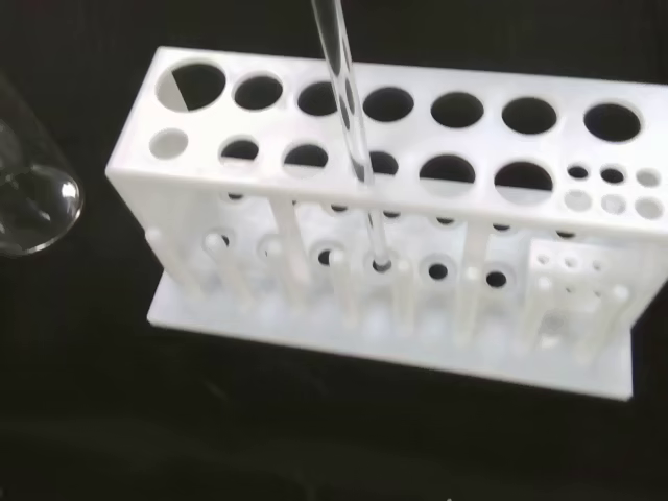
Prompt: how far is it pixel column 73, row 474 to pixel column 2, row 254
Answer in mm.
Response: About 132mm apart.

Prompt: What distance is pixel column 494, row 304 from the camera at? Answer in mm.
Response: Depth: 305mm.

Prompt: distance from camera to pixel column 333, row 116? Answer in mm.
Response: 263mm.

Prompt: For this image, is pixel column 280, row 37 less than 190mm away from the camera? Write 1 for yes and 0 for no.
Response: 0

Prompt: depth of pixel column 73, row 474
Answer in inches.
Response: Depth: 11.4in.

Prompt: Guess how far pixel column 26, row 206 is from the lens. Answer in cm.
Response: I'd estimate 33.2cm.

